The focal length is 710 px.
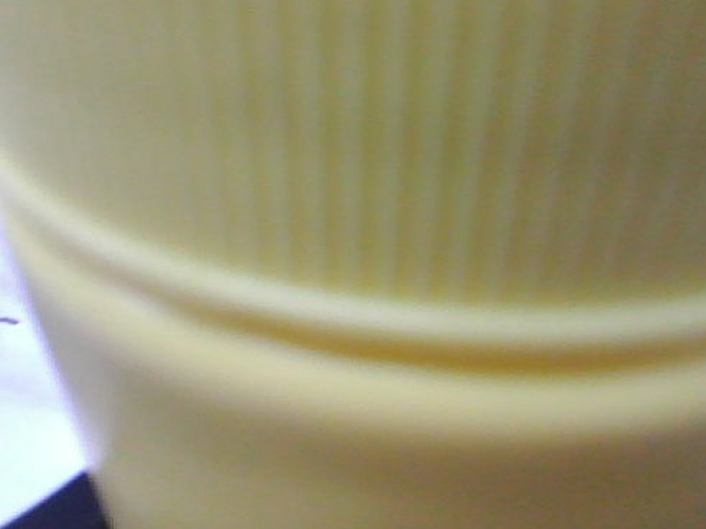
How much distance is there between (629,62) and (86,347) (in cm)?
4.9

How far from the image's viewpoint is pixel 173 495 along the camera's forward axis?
52 mm

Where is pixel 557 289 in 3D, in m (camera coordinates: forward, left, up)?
(0.054, -0.016, -0.002)

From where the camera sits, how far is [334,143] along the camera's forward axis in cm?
4.9

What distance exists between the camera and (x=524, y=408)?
48mm

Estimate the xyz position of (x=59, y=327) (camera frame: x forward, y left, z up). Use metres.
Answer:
(0.070, 0.028, -0.006)

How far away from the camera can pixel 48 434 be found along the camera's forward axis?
204 mm

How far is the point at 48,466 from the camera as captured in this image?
198 millimetres

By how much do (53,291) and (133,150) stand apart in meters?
0.025

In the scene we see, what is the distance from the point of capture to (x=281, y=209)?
53mm

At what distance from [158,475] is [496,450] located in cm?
2.4

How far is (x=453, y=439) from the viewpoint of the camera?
1.84 inches

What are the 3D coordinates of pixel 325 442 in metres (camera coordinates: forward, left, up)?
(0.048, 0.002, -0.012)

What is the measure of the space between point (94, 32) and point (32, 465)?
177 millimetres

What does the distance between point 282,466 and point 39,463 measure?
175mm

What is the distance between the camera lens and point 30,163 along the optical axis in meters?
0.068

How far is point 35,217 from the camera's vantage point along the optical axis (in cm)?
7.2
